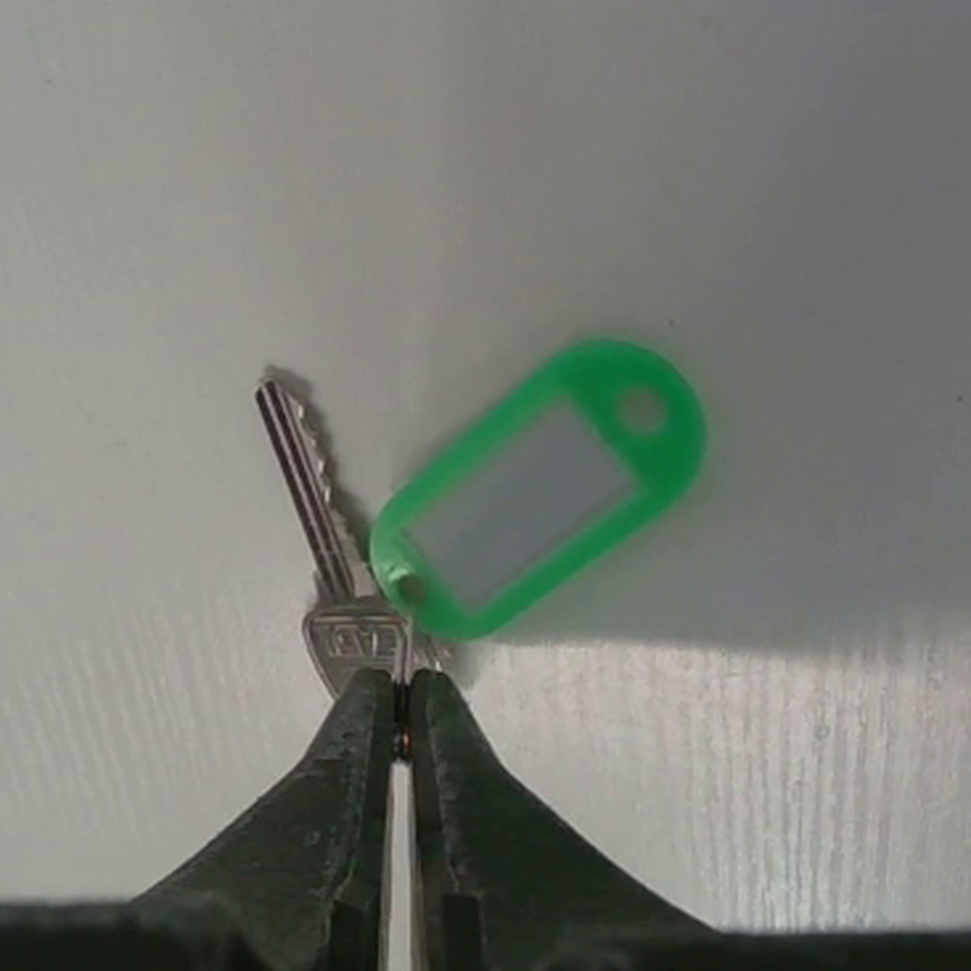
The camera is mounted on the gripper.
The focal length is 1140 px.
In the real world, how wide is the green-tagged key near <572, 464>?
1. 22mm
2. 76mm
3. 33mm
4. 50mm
1. 22mm
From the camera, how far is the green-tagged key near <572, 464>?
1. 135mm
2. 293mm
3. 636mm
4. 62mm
1. 135mm
